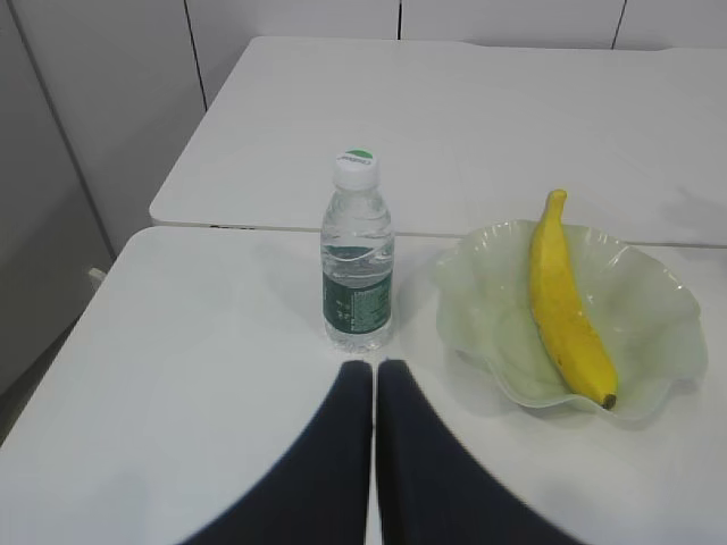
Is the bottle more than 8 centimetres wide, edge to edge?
Nope.
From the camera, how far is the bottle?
41.5 centimetres.
